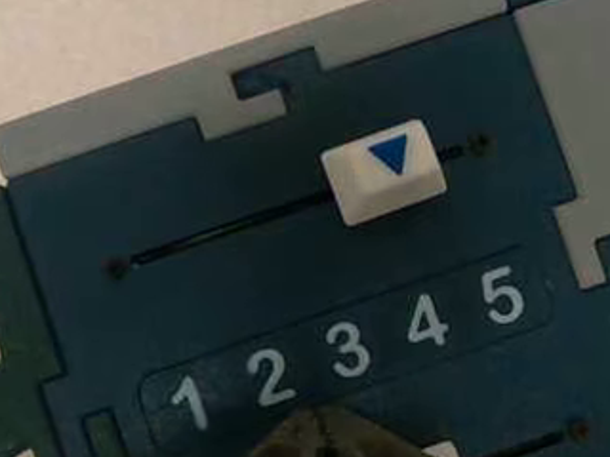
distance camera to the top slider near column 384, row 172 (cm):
13.6
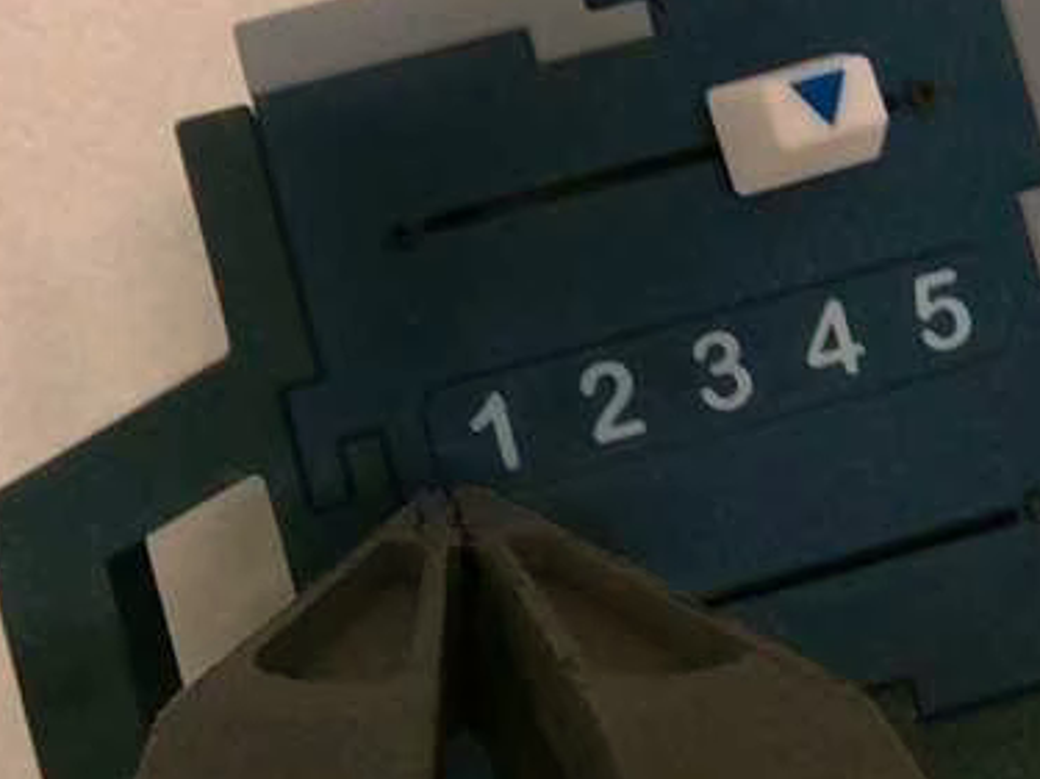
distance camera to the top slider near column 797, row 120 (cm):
14.1
